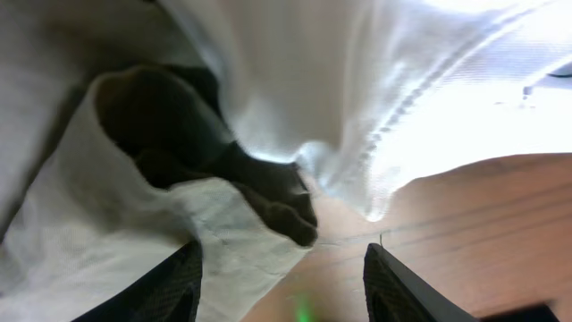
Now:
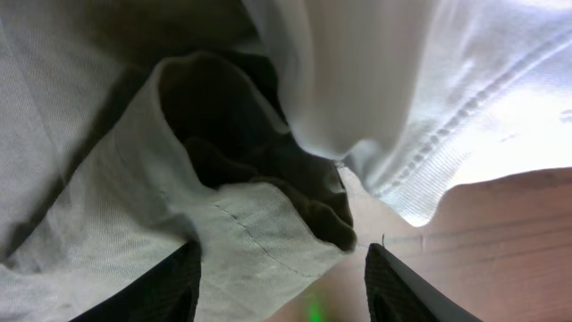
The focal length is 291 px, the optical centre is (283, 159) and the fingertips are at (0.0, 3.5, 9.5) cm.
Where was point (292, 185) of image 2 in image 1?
[252, 188]
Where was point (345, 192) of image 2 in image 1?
[308, 194]
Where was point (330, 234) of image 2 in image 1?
[292, 233]
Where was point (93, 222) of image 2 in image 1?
[50, 239]
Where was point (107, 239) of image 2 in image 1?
[67, 255]
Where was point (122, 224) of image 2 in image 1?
[81, 238]
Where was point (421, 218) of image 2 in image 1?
[376, 214]
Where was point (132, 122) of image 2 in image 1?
[73, 139]
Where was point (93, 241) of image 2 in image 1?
[52, 260]
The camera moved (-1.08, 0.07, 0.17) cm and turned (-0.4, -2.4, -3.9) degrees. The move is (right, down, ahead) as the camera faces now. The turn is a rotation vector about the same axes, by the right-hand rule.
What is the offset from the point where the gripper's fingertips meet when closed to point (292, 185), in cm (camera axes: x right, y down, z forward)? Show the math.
Match in image 1: (252, 188)
Lens distortion: small
Corrected for the turn = (252, 188) rotated by (0.4, 2.4, 3.9) degrees = (262, 184)
Shift in x = 262 - 292 = -30 px
Pixels from centre = 262 - 283 = -21 px
Depth = (focal length · move right - pixels from centre · move ahead) / shift = (291 · (-1.08) - (-21) · 0.17) / (-30) = (-314.28 - (-3.57)) / (-30) = -310.71 / (-30) = 10.4 cm
Right of the camera = (x - centre x) · depth / focal length = (292 - 283) · 10.4 / 291 = 0.3 cm
Down from the camera = (y - centre y) · depth / focal length = (185 - 159) · 10.4 / 291 = 0.9 cm
Offset = (right, down, depth) - fingertips = (0.3, 0.9, 10.4) - (0.0, 3.5, 9.5) = (0.3, -2.6, 0.9) cm
Between the fingers? no
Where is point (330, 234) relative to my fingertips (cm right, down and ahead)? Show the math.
Match in image 1: (292, 233)
Lens distortion: small
Corrected for the turn = (292, 233) rotated by (0.4, 2.4, 3.9) degrees = (299, 232)
Shift in x = 299 - 330 = -31 px
Pixels from centre = 299 - 283 = 16 px
Depth = (focal length · move right - pixels from centre · move ahead) / shift = (291 · (-1.08) - 16 · 0.17) / (-31) = (-314.28 - 2.72) / (-31) = -317 / (-31) = 10.2 cm
Right of the camera = (x - centre x) · depth / focal length = (330 - 283) · 10.2 / 291 = 1.6 cm
Down from the camera = (y - centre y) · depth / focal length = (234 - 159) · 10.2 / 291 = 2.6 cm
Offset = (right, down, depth) - fingertips = (1.6, 2.6, 10.2) - (0.0, 3.5, 9.5) = (1.6, -0.9, 0.7) cm
Between the fingers? maybe
